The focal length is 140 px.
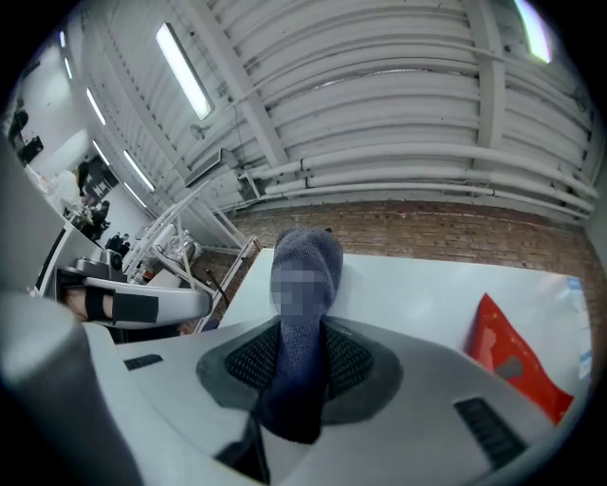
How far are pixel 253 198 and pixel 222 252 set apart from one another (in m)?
0.686

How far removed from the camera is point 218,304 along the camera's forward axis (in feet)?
3.093

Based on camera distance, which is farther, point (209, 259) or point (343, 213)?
point (209, 259)

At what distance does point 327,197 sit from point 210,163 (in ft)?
4.836

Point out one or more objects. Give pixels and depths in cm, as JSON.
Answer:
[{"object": "cloth", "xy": [302, 284], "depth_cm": 9.9}]

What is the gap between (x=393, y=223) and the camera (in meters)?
0.898

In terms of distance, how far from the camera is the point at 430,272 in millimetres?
103

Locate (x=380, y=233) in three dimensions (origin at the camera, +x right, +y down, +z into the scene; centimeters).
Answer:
(51.2, -8.0, 88.4)

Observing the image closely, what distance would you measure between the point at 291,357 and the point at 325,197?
139.7 centimetres

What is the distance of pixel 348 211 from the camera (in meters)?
1.141

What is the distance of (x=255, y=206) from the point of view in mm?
1829

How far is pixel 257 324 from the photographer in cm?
9.2

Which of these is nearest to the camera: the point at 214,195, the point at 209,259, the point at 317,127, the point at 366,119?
the point at 366,119

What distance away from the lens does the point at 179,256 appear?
31.44 inches

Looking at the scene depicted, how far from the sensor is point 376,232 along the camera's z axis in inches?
35.78

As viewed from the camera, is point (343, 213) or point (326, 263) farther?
point (343, 213)

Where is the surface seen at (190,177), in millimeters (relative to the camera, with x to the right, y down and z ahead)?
(-1741, -1063, 1752)

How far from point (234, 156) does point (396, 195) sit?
187.1cm
